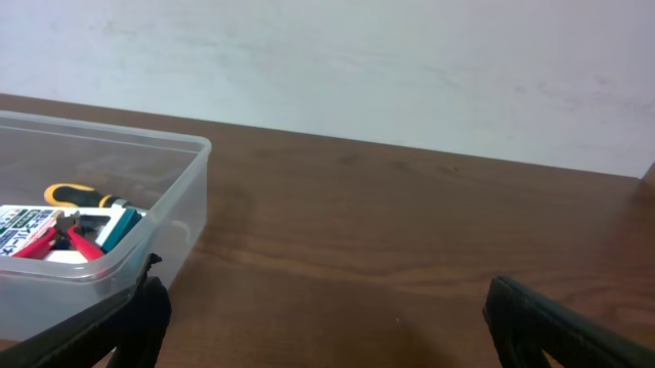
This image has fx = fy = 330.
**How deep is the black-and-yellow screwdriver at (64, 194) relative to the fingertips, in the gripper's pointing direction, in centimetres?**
23.1 centimetres

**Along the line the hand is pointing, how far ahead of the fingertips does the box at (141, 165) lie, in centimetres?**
25.0 centimetres

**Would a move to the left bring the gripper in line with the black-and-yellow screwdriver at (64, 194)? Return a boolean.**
True

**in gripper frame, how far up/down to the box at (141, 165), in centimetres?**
Down: 5.6 centimetres

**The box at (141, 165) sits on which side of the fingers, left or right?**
Left

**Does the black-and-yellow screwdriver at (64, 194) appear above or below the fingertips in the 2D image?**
Above

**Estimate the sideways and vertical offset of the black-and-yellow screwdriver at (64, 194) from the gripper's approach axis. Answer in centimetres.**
Left: 27.1 centimetres / down: 8.2 centimetres

